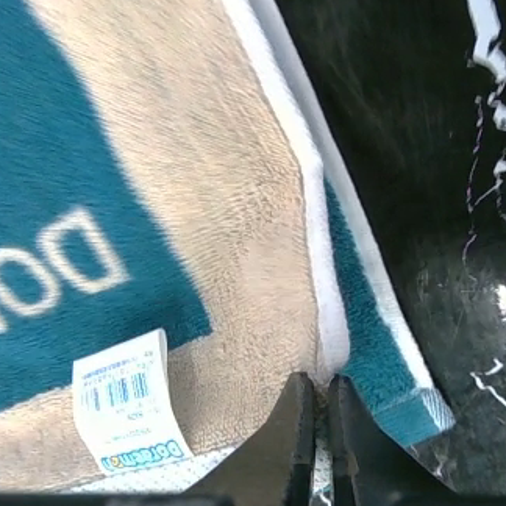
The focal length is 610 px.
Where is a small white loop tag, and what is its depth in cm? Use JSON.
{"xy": [124, 417], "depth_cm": 17.3}
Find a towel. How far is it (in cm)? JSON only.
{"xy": [75, 160], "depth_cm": 17.4}
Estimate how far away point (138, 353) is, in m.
0.173
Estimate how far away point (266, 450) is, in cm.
9.7
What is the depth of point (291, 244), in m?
0.173
